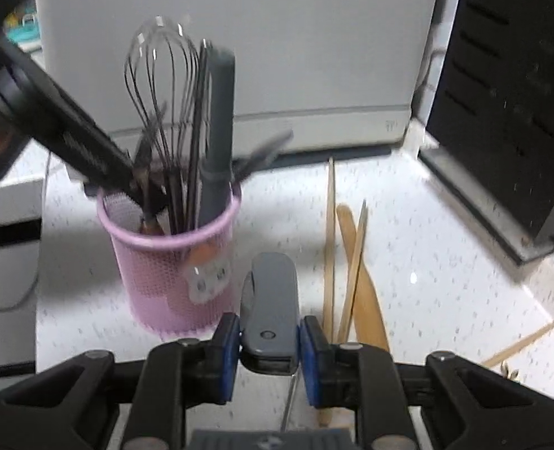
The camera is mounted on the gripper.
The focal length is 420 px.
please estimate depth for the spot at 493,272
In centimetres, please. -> Approximately 35.5 cm.
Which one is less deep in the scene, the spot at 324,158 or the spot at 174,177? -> The spot at 174,177.
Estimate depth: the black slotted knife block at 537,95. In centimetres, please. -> Approximately 25.4 cm.
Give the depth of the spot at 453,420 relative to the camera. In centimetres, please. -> Approximately 6.6 cm.
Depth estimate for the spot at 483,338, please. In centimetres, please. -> Approximately 30.0 cm.
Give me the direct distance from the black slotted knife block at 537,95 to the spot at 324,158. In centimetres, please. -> Approximately 25.0 cm.
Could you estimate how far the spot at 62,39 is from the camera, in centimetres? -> Approximately 28.2 cm.
